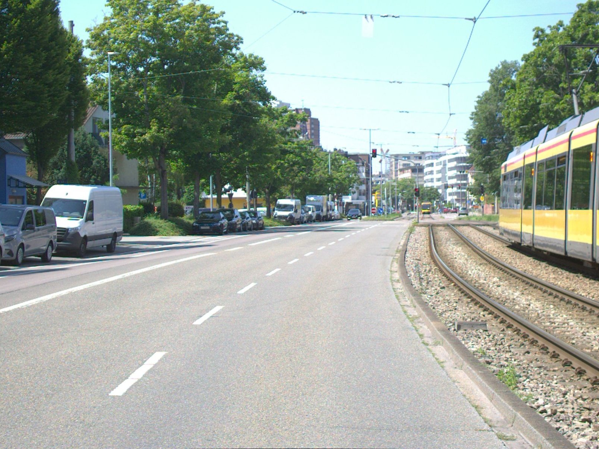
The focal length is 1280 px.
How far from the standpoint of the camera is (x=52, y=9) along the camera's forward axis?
49.6 m

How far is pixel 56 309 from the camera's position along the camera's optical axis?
727 inches

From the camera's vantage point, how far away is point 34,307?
19009 mm

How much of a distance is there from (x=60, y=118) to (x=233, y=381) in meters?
42.4

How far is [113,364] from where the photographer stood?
479 inches

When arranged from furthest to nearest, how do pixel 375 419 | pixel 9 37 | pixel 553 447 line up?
1. pixel 9 37
2. pixel 375 419
3. pixel 553 447

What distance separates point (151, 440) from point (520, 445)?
2.40 m

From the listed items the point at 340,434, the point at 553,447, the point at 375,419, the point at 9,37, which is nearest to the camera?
the point at 553,447

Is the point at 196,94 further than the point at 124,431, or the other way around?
the point at 196,94

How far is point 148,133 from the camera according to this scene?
254ft

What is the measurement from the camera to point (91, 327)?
1575cm

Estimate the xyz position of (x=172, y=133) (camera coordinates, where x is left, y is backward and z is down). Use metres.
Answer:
(7.47, -75.37, -5.32)

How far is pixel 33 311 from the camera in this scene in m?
18.1

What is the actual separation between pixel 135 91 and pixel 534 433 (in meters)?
68.9

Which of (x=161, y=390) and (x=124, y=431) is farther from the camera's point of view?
(x=161, y=390)

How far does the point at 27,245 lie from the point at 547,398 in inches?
1241

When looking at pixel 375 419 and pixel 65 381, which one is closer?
pixel 375 419

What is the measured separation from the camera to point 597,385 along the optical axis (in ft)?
36.3

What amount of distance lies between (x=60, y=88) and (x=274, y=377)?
1653 inches

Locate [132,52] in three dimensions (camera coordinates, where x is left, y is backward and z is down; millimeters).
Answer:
(10053, -77051, -10294)

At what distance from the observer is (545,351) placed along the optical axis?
13.4 m

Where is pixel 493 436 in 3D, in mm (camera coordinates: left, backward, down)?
(-1296, -8573, 1406)

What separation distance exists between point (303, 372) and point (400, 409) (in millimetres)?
1975
